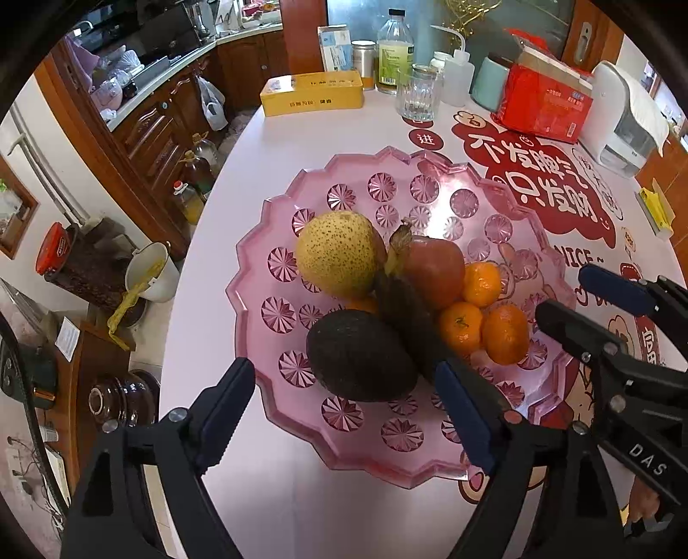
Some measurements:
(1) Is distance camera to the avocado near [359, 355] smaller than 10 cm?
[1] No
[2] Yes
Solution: 1
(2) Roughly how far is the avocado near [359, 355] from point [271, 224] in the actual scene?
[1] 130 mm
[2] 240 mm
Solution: 1
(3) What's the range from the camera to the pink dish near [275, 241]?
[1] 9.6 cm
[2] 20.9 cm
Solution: 2
